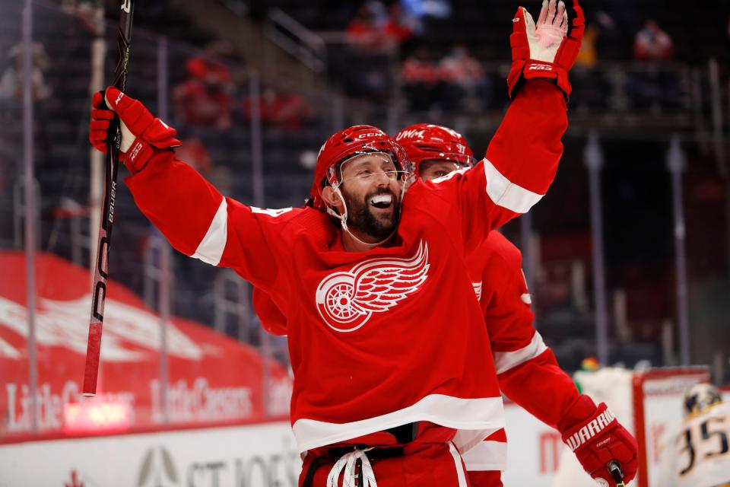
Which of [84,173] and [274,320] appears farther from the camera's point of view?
[84,173]

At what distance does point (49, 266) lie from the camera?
799cm

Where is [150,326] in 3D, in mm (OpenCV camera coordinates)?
(-984, 383, 9398)

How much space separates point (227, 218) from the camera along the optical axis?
442 centimetres

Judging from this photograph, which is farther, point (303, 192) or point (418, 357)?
point (303, 192)

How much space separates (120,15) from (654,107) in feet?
41.5

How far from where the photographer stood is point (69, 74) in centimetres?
830

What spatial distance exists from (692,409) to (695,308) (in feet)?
22.4

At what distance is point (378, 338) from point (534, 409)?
4.51ft

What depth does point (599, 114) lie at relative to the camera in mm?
16844

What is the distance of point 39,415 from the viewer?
7.46 m

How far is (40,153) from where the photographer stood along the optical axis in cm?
788

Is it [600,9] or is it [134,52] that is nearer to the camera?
[134,52]

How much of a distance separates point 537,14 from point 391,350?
101 cm

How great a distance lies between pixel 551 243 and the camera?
511 inches

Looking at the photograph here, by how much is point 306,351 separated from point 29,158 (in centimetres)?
377

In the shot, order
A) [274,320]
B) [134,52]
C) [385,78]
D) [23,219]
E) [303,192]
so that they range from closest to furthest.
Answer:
1. [274,320]
2. [23,219]
3. [134,52]
4. [303,192]
5. [385,78]

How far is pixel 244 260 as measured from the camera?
441cm

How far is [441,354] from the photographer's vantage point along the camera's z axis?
13.4ft

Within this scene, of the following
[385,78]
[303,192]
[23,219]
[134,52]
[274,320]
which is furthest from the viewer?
[385,78]

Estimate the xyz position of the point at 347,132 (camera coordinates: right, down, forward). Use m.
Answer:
(-0.04, -0.24, 4.49)

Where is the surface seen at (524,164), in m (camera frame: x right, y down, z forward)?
(0.32, -0.16, 4.06)

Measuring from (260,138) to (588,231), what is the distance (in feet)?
11.1
